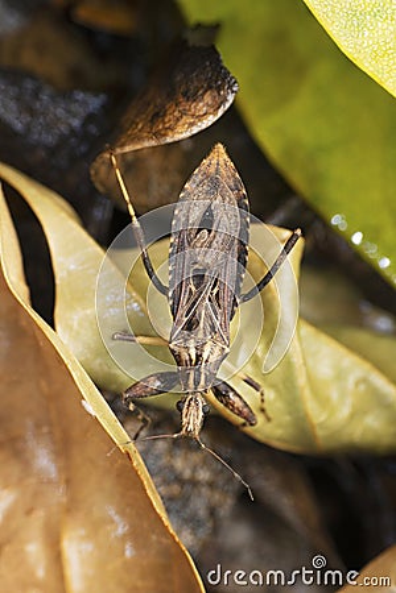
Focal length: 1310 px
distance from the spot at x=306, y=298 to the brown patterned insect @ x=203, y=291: 0.01 metres
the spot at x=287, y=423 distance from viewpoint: 0.09 metres
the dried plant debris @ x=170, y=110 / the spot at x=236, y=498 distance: 0.03 metres
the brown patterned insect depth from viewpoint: 0.09 metres
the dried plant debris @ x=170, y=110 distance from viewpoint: 0.09 metres
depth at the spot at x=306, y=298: 0.09 metres
